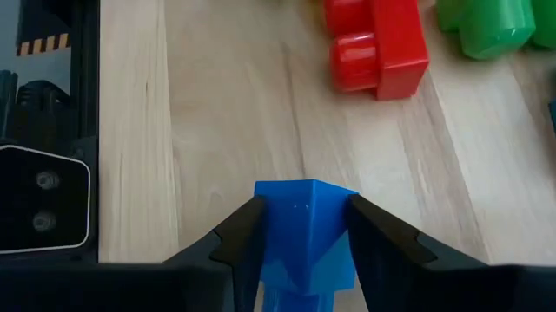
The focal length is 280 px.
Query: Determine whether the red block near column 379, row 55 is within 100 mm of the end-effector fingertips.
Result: yes
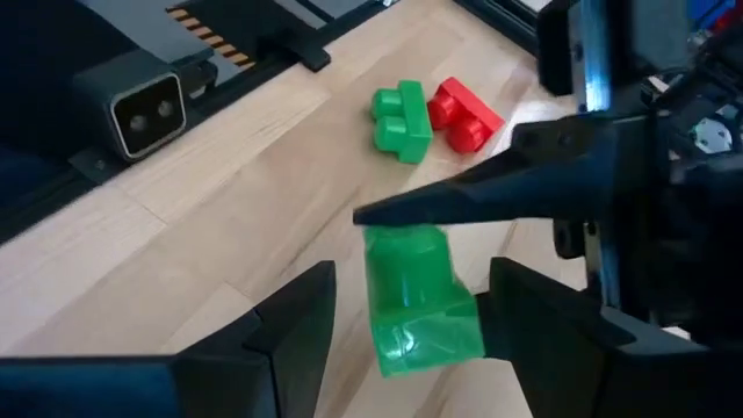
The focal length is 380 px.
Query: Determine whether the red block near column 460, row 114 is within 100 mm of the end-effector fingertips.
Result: no
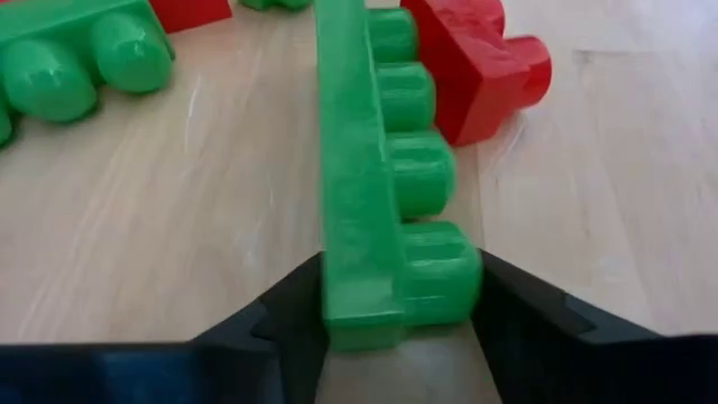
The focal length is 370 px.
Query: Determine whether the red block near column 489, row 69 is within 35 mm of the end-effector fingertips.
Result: no
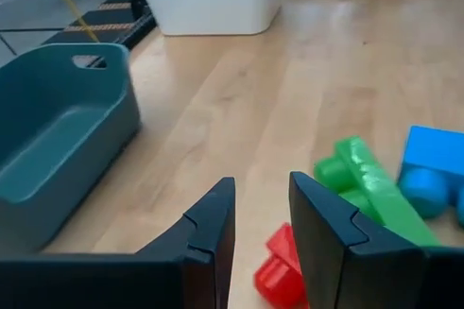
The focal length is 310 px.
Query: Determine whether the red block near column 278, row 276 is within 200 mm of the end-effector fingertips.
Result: yes
